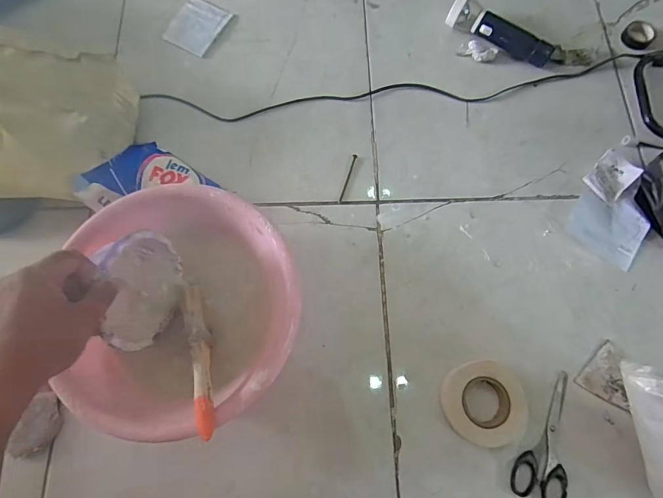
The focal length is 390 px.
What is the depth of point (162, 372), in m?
0.419
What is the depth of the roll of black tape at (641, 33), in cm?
63.3
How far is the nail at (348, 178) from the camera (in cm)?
56.2
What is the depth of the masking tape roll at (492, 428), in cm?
46.5
